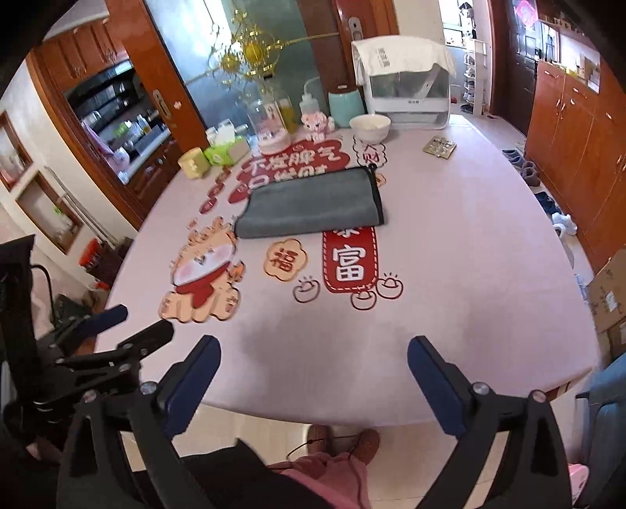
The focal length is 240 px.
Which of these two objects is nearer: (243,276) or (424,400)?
(424,400)

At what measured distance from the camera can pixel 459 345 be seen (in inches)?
11.06

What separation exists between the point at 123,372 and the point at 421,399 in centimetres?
31.9

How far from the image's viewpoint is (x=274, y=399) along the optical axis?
30.4cm

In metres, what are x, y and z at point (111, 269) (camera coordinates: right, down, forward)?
(-1.354, 0.004, 1.177)

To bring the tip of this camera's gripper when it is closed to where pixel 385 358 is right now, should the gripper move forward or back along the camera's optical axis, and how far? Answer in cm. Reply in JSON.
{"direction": "forward", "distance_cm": 17.3}

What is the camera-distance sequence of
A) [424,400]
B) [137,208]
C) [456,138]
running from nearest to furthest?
1. [424,400]
2. [456,138]
3. [137,208]

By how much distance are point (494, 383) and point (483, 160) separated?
1.791 feet

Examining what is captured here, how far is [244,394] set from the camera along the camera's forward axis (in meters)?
0.32

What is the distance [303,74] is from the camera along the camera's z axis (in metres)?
0.63

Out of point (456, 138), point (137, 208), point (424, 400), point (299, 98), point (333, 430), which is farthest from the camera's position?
point (137, 208)

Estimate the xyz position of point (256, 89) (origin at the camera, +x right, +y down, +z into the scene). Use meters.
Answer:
(-0.215, -0.675, 0.694)

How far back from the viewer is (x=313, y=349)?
1.093 feet

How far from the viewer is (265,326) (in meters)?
0.37

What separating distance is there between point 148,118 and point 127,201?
105.2 cm

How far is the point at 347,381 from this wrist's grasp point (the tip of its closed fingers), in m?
0.21

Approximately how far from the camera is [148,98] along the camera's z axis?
4.872 feet

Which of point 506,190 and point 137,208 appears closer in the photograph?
point 506,190

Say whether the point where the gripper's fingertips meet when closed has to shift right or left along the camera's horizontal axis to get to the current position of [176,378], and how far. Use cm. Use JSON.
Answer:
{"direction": "left", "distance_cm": 5.6}

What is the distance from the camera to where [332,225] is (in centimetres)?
43.9

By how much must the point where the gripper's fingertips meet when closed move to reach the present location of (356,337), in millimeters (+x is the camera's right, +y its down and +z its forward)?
(59, 60, 199)

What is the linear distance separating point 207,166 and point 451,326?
2.784 ft

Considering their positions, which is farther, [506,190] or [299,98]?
[299,98]

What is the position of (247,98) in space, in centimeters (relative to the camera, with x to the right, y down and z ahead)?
(-25.5, -65.6, 72.3)

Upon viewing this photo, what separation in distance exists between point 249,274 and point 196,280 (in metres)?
0.13

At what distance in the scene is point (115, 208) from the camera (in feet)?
3.78

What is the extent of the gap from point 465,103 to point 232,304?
3.59m
